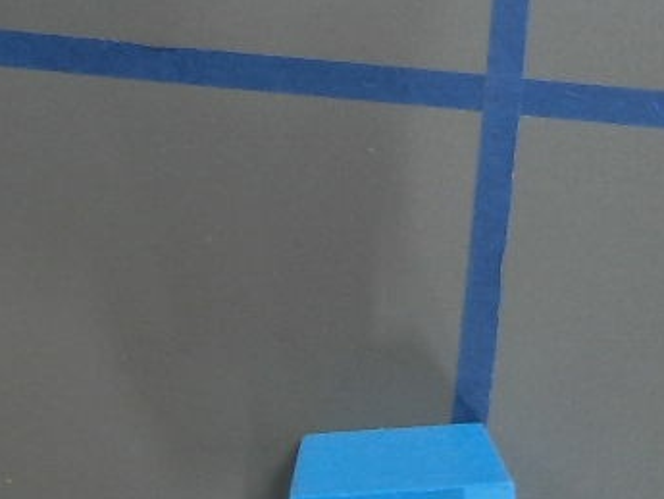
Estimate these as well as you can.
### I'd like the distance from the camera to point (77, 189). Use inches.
Roughly 9.6 in from the viewpoint.

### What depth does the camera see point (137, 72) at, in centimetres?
Its depth is about 24.0 cm.

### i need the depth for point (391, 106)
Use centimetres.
Point (391, 106) sits about 24.0 cm away.

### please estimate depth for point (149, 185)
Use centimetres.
It's roughly 24.2 cm from the lens.

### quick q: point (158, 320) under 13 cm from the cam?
No.

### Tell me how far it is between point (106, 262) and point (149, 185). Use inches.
Roughly 0.9 in in a straight line.

